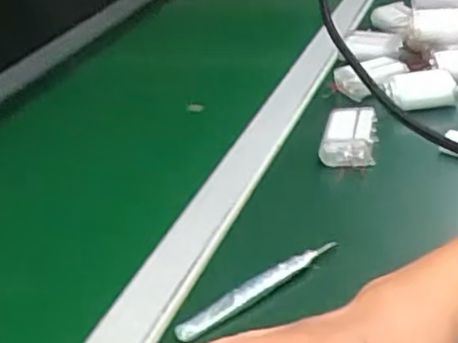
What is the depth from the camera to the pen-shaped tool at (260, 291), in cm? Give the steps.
Edge pixels: (177, 340), (330, 242)
True size across the line of sight ≈ 10.9 cm
Size in pixels = √((330 − 177)² + (340 − 242)²) = 182 px
Focal length ≈ 610 px
Distance from the camera = focal length × true size ÷ size in pixels = 610 × 10.9 ÷ 182 = 36.5 cm
